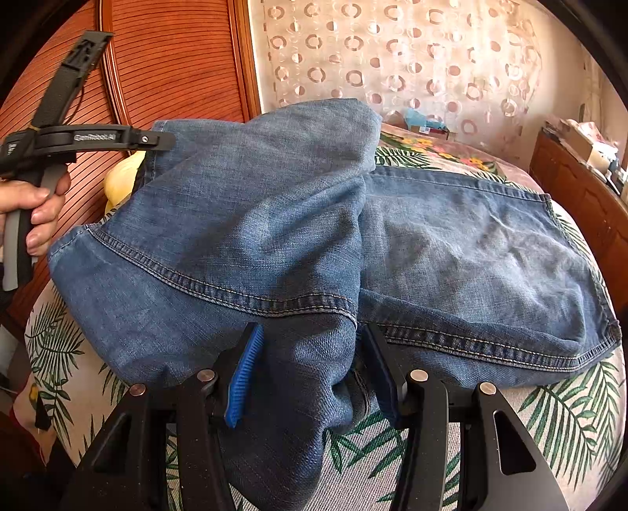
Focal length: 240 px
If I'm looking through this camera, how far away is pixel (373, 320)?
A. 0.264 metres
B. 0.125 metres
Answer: B.
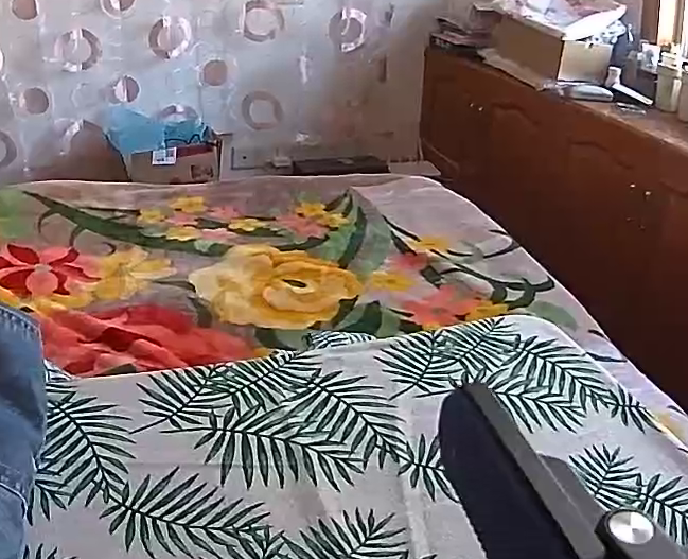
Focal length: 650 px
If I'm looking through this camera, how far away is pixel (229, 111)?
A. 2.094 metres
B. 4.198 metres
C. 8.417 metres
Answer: A.
